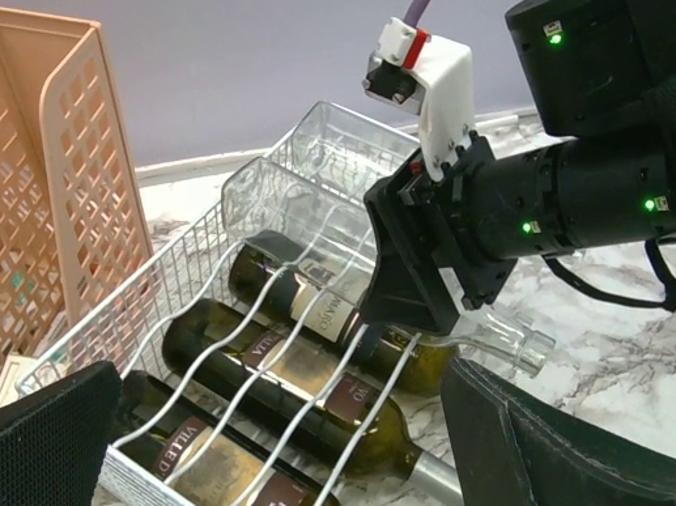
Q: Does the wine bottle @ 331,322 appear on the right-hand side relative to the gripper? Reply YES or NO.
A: YES
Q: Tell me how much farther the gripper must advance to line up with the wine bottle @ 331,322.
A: About 21.2 cm
